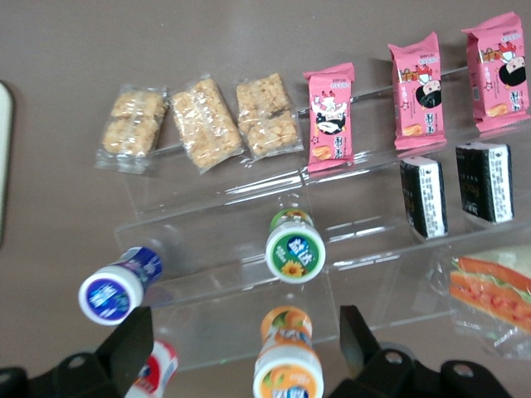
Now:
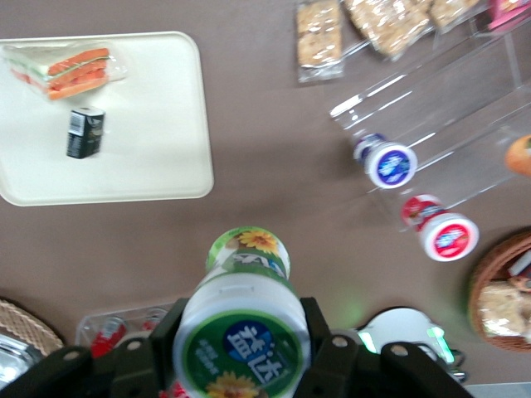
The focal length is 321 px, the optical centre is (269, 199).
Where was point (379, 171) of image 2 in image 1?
[89, 299]
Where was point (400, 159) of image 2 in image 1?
[114, 291]
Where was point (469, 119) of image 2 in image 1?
hidden
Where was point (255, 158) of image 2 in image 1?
[53, 232]
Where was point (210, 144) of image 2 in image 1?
[5, 202]
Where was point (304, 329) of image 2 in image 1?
moved
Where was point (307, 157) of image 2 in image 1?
[110, 248]
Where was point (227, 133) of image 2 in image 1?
[27, 196]
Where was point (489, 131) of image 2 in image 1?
[318, 279]
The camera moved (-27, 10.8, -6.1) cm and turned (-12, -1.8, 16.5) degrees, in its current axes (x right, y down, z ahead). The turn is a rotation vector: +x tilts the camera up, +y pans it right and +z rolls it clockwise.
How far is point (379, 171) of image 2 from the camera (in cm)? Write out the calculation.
Match in image 1: (89, 299)
Lens distortion: small
Without the rotation = (89, 299) rotated by (12, 1.8, -16.5) degrees = (135, 270)
Shift in x = 135 − 379 = -244 px
Pixels from centre = 135 − 269 = -134 px
Depth = (focal length × move right − pixels from centre × move ahead) ÷ shift = (321 × (-27) − (-134) × (-6.1)) ÷ (-244) = (-8667 − 817.4) ÷ (-244) = -9484.4 ÷ (-244) = 38.9 cm
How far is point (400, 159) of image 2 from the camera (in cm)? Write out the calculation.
Match in image 1: (114, 291)
Lens distortion: small
Without the rotation = (114, 291) rotated by (12, 1.8, -16.5) degrees = (154, 257)
Shift in x = 154 − 400 = -246 px
Pixels from centre = 154 − 269 = -115 px
Depth = (focal length × move right − pixels from centre × move ahead) ÷ shift = (321 × (-27) − (-115) × (-6.1)) ÷ (-246) = (-8667 − 701.5) ÷ (-246) = -9368.5 ÷ (-246) = 38.1 cm
